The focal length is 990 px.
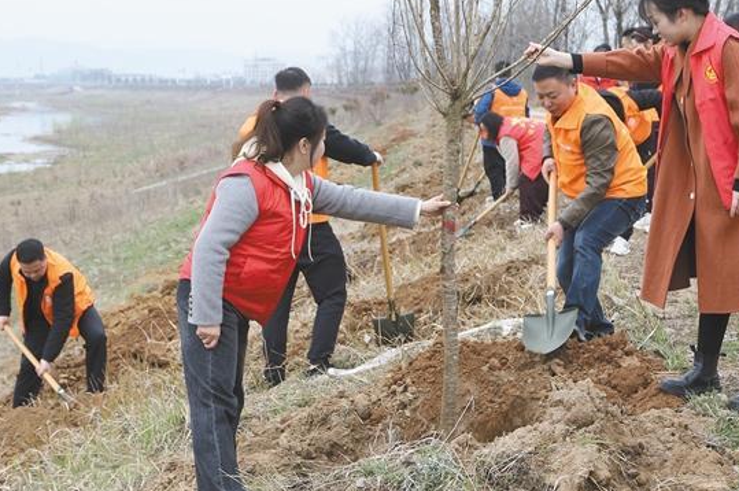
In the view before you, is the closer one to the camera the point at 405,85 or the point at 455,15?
the point at 455,15

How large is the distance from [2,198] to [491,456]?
2731 centimetres

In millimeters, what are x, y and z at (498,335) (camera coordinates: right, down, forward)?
(708, 494, 5418)

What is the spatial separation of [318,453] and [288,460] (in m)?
0.15

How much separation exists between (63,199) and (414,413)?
77.7ft

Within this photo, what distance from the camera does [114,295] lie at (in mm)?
12917

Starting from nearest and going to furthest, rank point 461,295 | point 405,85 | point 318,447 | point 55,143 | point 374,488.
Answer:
point 374,488 < point 318,447 < point 405,85 < point 461,295 < point 55,143

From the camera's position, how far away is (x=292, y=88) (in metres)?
5.64

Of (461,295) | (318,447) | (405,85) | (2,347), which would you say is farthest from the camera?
(2,347)

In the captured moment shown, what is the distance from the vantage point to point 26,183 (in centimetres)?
3193

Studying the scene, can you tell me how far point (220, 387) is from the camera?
371cm

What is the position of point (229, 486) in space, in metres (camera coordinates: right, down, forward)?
(-0.54, 0.93, 3.78)

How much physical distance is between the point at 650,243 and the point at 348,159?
2.22m

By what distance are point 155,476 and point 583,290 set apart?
88.5 inches

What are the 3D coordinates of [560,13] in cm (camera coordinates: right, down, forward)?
(423, -515, 2194)

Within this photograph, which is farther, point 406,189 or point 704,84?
point 406,189

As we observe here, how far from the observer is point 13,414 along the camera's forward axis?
276 inches

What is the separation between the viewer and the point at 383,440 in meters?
4.35

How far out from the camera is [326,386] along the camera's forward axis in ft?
17.6

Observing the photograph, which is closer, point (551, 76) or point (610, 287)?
point (551, 76)

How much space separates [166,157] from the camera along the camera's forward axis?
3502cm

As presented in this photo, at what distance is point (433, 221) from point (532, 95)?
20.8 m

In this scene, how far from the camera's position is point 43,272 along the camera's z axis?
664 centimetres
